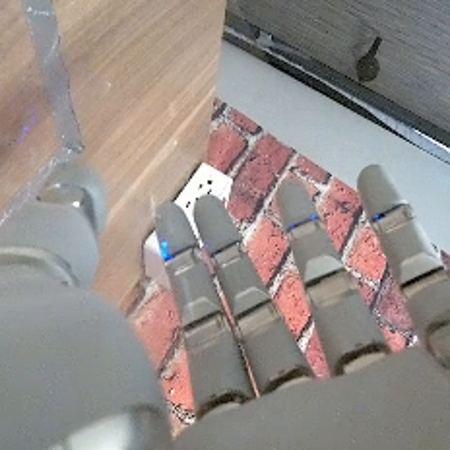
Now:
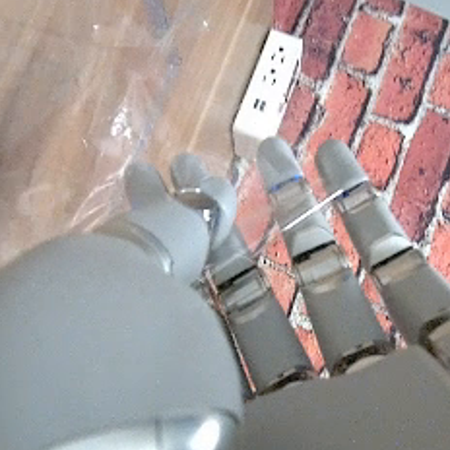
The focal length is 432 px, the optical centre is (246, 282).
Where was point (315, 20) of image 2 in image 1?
[248, 169]
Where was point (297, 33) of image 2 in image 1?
[230, 175]
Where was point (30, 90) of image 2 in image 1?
out of view
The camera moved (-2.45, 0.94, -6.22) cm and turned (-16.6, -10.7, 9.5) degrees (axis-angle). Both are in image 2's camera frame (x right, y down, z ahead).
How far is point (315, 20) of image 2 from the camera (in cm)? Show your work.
In image 1: (248, 169)
Lens distortion: small, but non-square pixels can throw off triangulation
Depth ≈ 65.7 cm
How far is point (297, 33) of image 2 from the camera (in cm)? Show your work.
In image 1: (230, 175)
Lens distortion: small, but non-square pixels can throw off triangulation
Depth ≈ 65.3 cm
